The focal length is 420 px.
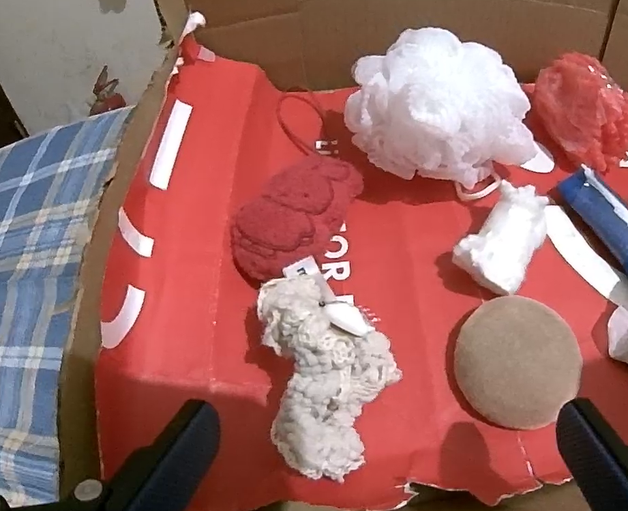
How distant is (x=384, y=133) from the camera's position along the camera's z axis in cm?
17.6

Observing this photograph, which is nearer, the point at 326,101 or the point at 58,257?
the point at 58,257

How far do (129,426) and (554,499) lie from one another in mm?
142

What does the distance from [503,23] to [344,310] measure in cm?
21.3

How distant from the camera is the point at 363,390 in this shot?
139mm

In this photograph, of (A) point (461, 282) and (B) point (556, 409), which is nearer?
(B) point (556, 409)

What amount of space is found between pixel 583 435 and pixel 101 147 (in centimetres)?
32.8

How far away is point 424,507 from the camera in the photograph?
11.9 centimetres

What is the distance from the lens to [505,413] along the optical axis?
0.132m

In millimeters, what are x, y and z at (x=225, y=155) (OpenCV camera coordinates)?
(-46, -51, 207)

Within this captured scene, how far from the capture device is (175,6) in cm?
20.0

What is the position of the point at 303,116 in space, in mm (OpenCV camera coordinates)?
(-9, -88, 257)

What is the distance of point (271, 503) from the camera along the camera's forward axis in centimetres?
13.1

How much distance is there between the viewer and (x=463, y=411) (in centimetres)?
14.3

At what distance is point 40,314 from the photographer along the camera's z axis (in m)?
0.203

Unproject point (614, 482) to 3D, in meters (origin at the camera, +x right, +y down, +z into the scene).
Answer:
(0.060, 0.046, 0.059)

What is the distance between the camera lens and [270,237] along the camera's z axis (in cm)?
16.7

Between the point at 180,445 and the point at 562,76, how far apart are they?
257mm

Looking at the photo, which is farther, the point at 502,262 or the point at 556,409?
the point at 502,262

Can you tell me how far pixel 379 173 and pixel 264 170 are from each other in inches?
2.44

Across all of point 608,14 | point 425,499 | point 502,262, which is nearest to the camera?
point 425,499

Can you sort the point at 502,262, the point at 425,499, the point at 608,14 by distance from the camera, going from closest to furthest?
the point at 425,499, the point at 502,262, the point at 608,14

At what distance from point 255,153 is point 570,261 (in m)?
0.171
